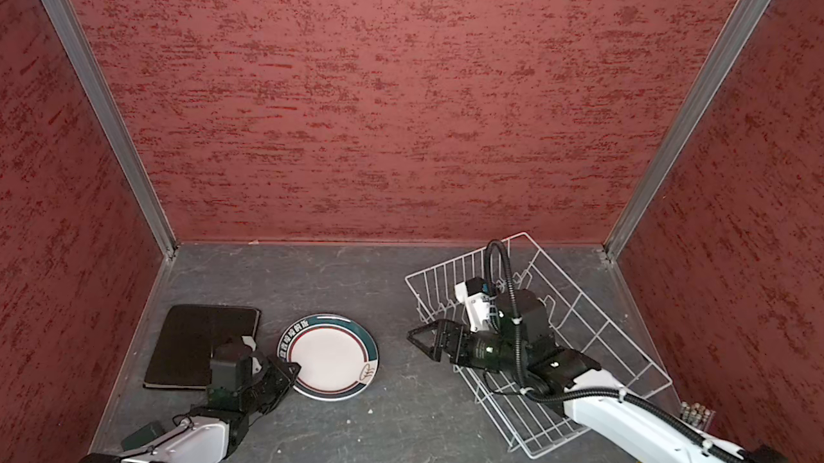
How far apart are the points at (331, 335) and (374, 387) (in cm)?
14.2
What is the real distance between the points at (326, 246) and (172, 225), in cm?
41.1
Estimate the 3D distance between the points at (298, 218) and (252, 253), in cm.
15.3
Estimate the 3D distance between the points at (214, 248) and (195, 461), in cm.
77.7
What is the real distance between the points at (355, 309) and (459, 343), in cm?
43.6
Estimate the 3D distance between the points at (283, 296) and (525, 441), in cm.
62.9
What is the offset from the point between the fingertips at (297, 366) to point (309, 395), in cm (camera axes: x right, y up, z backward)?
3.2, -4.4, 5.9
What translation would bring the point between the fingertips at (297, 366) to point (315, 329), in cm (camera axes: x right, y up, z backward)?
2.8, 7.0, -6.4
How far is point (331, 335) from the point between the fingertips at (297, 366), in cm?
10.1
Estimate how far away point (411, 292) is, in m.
1.003
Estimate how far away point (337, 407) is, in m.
0.948
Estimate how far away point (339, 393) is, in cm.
88.6
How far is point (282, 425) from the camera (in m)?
0.927
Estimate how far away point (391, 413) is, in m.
0.941
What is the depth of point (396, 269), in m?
1.214
